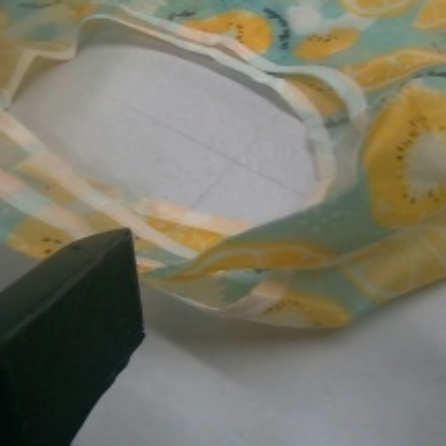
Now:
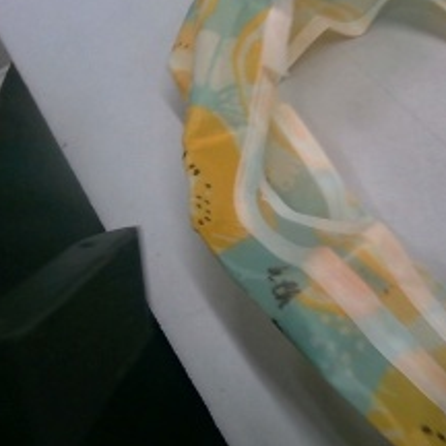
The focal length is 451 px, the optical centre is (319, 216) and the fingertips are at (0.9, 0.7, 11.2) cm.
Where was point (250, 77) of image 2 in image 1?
out of view
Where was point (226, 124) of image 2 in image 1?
out of view
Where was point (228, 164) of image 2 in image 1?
out of view
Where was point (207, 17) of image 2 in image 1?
out of view
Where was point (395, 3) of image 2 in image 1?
[92, 29]
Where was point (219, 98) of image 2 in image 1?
out of view
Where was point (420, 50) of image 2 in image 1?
[116, 57]
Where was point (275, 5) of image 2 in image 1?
out of view
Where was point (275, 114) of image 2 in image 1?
out of view
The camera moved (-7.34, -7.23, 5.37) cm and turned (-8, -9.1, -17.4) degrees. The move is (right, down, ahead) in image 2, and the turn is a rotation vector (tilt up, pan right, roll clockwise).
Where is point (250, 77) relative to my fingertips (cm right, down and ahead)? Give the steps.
In image 1: out of view, so can't triangulate
Estimated depth ≈ 13.2 cm
Right of the camera = (x − centre x) × depth ÷ focal length = (250 − 319) × 13.2 ÷ 451 = -2.0 cm
Down from the camera = (y − centre y) × depth ÷ focal length = (77 − 216) × 13.2 ÷ 451 = -4.1 cm
Offset = (right, down, depth) − fingertips = (-2.0, -4.1, 13.2) − (0.9, 0.7, 11.2) = (-2.9, -4.8, 2.0) cm
Between the fingers? no
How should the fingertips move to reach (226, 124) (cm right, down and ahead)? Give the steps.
In image 1: out of view, so can't triangulate
Estimated depth ≈ 12.6 cm
Right of the camera = (x − centre x) × depth ÷ focal length = (226 − 319) × 12.6 ÷ 451 = -2.6 cm
Down from the camera = (y − centre y) × depth ÷ focal length = (124 − 216) × 12.6 ÷ 451 = -2.6 cm
Offset = (right, down, depth) − fingertips = (-2.6, -2.6, 12.6) − (0.9, 0.7, 11.2) = (-3.5, -3.3, 1.4) cm
Between the fingers? no
